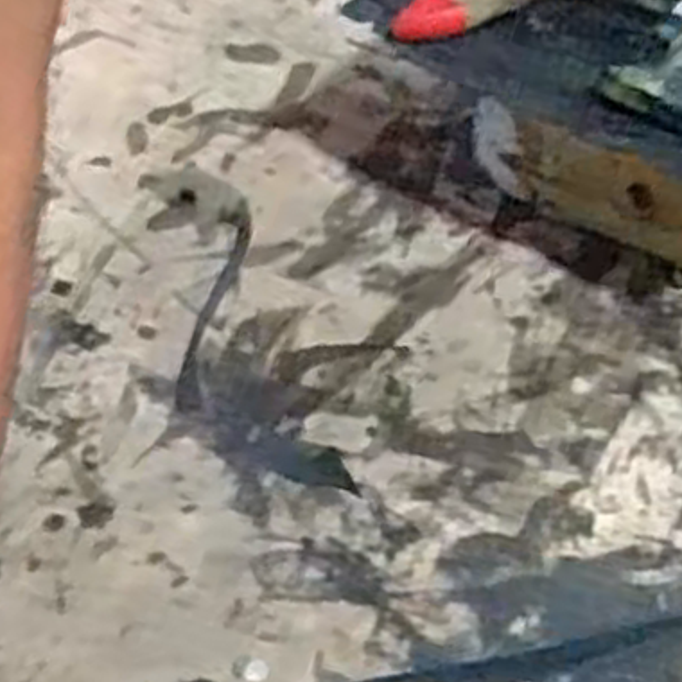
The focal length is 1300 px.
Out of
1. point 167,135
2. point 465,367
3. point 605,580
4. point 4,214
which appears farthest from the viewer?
point 167,135

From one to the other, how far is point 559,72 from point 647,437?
6.58 inches

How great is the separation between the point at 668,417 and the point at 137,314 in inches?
10.65

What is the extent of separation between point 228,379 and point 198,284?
0.065 meters

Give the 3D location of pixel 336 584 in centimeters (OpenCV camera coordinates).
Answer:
(-0.2, 10.2, 55.1)

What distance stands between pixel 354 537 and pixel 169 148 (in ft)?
0.932

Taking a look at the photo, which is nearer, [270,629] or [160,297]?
[270,629]

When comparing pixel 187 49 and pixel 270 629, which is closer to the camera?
pixel 270 629

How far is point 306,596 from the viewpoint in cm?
54.9

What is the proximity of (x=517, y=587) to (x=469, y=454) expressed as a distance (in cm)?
6.8

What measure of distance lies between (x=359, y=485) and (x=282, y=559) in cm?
4.7

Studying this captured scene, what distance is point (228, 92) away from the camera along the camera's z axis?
2.536 ft

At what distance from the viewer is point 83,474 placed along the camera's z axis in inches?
23.94

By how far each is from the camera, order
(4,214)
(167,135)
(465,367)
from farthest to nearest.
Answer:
(167,135)
(465,367)
(4,214)

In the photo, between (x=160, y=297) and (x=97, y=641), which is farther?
(x=160, y=297)

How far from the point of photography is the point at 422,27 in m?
0.584

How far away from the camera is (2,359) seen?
0.390 m

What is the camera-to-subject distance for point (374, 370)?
625mm

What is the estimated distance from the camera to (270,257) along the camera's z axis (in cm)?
68.4

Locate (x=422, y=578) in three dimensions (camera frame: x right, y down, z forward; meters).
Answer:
(0.034, 0.099, 0.545)

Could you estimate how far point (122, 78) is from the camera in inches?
30.38

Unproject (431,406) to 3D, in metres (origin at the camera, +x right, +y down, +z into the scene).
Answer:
(0.043, 0.030, 0.607)

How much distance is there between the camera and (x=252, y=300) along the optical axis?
666mm
